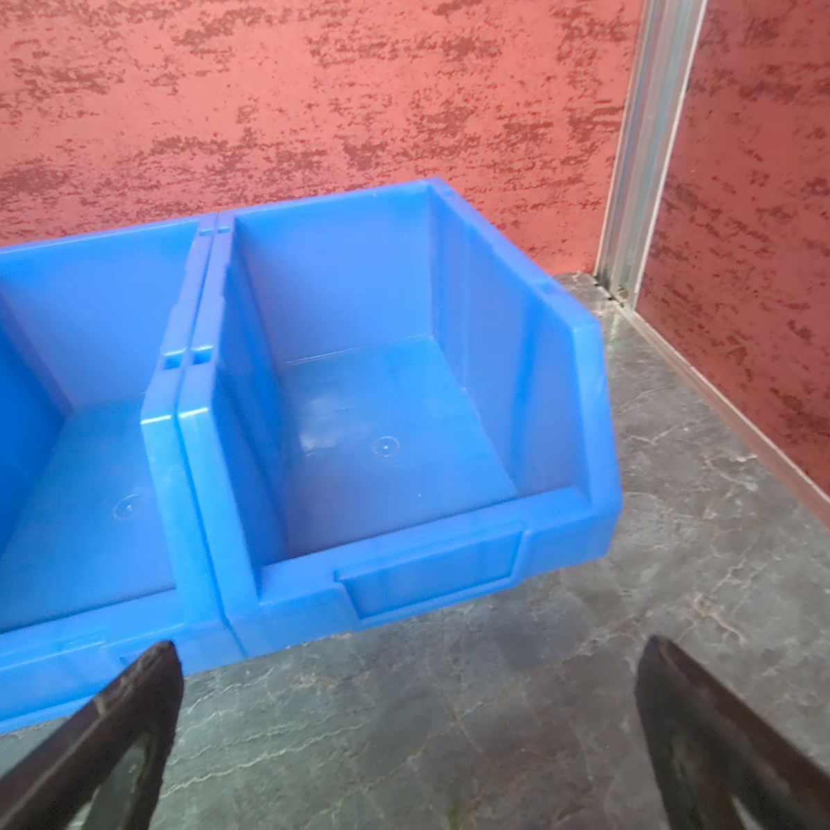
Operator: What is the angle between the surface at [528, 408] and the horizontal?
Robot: 89°
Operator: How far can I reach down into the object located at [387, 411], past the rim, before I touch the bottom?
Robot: 0.11 m
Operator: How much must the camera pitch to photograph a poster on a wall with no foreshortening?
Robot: 41°
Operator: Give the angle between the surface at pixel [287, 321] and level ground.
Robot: 89°
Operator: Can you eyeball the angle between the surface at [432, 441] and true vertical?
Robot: 90°
